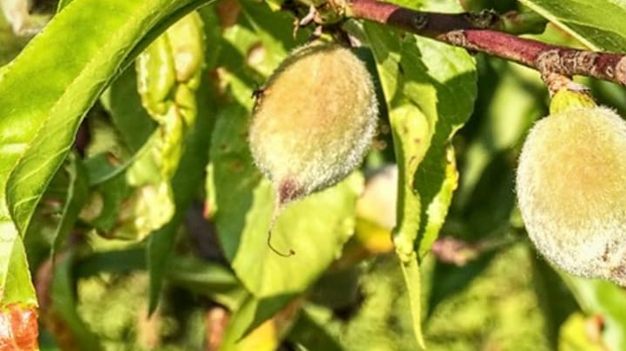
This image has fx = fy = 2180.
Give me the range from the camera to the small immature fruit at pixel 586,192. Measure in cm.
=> 28.4 cm
